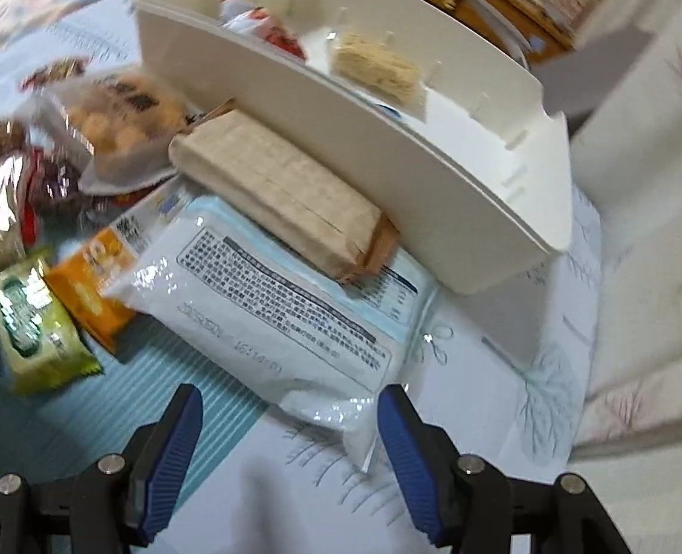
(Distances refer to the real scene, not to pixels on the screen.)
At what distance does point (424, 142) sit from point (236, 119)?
0.327 ft

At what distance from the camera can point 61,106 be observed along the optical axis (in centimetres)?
14.8

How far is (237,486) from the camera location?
151 millimetres

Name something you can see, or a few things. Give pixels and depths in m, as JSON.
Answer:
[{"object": "white bin", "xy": [349, 133], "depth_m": 0.176}, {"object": "large white pouch", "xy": [283, 314], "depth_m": 0.152}, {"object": "tan wrapped block", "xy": [283, 193], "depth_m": 0.171}]

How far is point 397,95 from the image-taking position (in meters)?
0.31

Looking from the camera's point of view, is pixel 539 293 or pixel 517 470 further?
pixel 539 293

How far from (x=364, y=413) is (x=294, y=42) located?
25.0 centimetres

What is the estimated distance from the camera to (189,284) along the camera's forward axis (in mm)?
139

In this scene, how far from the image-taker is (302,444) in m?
0.17

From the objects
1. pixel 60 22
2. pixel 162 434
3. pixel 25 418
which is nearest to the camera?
pixel 162 434

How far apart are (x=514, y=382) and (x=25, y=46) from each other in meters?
0.53

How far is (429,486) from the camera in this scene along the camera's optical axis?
7.3cm

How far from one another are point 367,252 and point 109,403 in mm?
148

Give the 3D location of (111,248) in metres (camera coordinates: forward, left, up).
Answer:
(0.149, 0.106, 0.015)

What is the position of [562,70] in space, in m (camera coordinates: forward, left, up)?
(0.579, -0.473, 0.423)

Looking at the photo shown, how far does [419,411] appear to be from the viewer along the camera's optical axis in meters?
0.20

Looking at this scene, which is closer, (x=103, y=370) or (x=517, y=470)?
(x=103, y=370)

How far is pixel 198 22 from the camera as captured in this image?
6.09 inches
